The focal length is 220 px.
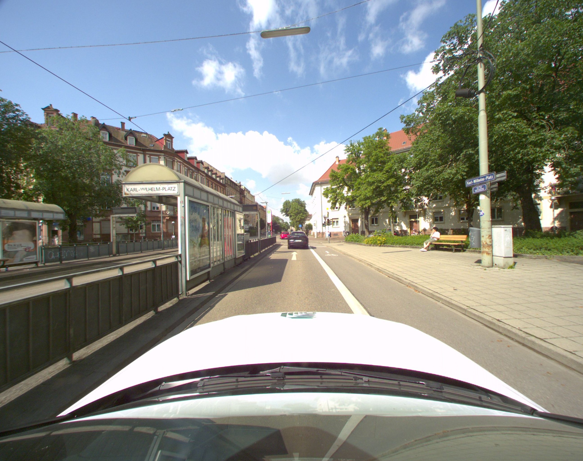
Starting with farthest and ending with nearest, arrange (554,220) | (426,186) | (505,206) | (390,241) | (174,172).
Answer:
1. (505,206)
2. (554,220)
3. (390,241)
4. (426,186)
5. (174,172)

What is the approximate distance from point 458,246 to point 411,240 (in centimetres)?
328

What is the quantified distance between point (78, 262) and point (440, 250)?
19.0 m

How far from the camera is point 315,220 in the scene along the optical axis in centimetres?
4634

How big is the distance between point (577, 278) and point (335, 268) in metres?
6.27

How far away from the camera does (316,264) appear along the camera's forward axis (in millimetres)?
9908

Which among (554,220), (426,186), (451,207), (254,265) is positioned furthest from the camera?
(451,207)

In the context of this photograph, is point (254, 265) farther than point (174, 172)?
Yes

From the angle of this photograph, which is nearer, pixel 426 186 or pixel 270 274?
pixel 270 274

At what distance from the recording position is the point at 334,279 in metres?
6.73

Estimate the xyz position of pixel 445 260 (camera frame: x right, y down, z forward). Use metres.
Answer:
(6.00, 1.25, 8.75)

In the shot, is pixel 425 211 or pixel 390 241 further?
pixel 425 211

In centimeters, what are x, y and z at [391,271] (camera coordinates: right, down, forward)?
(330, 142, 747)

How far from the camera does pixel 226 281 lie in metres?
6.44

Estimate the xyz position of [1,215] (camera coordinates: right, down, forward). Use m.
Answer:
(-10.83, -0.50, 8.02)

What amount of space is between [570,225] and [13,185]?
159ft

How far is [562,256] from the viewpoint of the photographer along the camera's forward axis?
25.2 feet

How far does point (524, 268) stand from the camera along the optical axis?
663cm

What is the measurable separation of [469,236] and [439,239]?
14.9 feet

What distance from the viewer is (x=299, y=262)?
413 inches

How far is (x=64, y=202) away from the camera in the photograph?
17.8m

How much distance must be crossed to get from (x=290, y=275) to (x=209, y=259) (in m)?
2.72

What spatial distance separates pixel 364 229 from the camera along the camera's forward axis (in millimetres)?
37476
